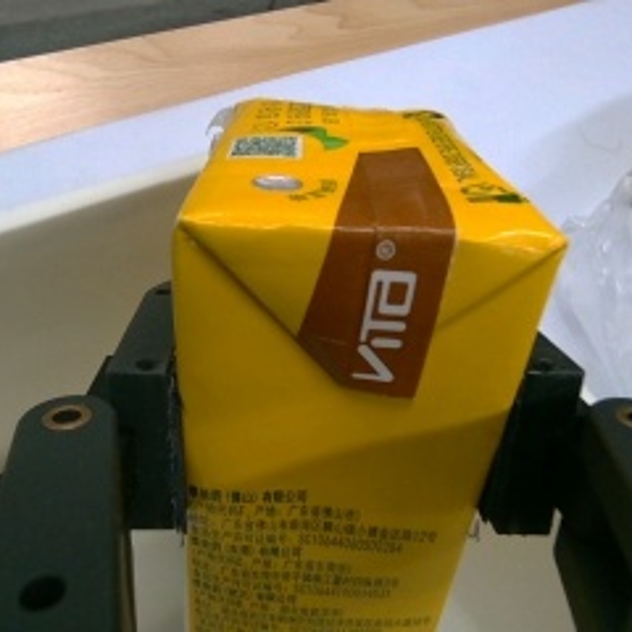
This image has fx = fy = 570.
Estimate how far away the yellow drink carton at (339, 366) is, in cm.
6.9
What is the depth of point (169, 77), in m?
0.29
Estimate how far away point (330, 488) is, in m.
0.08
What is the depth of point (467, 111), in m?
0.29
